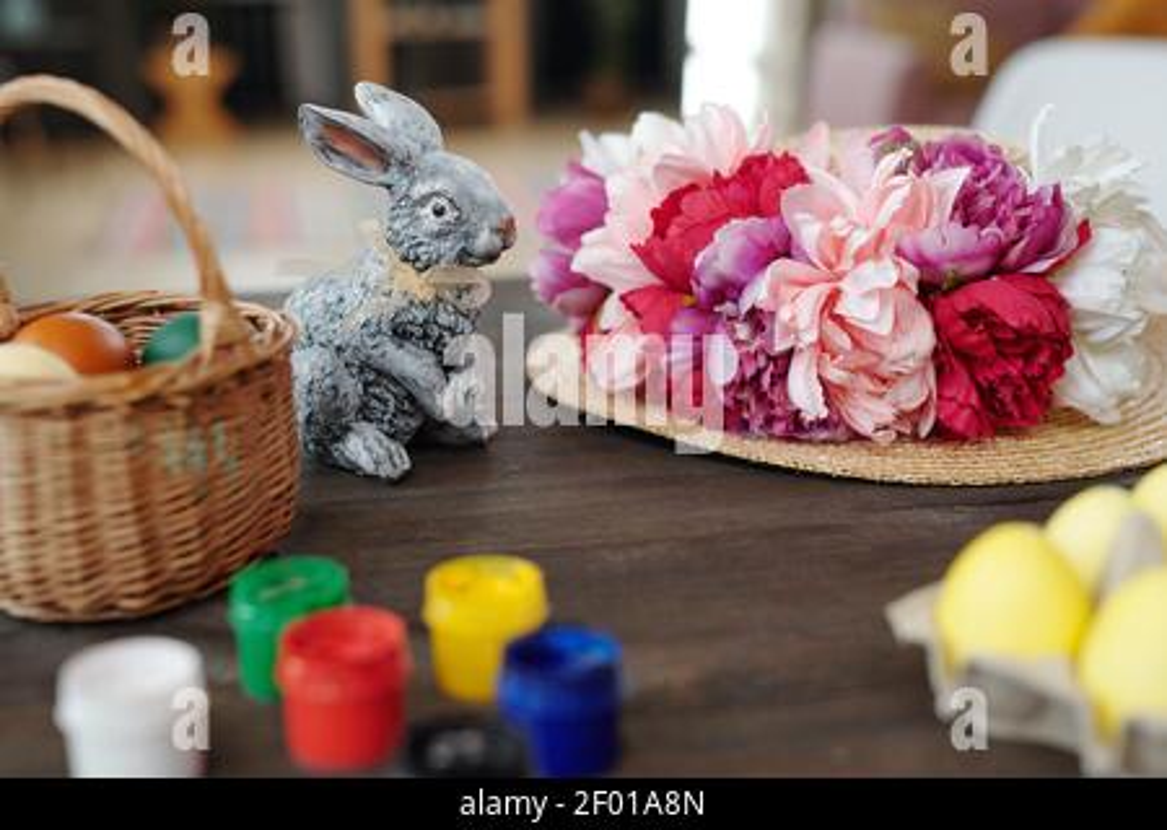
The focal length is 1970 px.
Could you tell me whether the red paint jar near <343, 688> would fit into a gap 0.02 meters wide?
=> Nope.
the depth at the yellow egg near <1010, 597>? In m, please.
=> 0.536 meters.
How wide do my fingers need to spread to hold the blue paint jar near <564, 699>? In m, please.
=> 0.031 meters.
open gripper how much for the white paint jar near <133, 709>? In m, please.
=> 0.037 meters.
How much is the width of the yellow egg near <1010, 597>? In m, please.
=> 0.040 meters.
I'm curious how long the grey rabbit figurine is. In m, please.
=> 0.136 meters.
How wide does the hand have to open to take the yellow paint jar near <481, 618>? In m, please.
=> 0.032 meters.
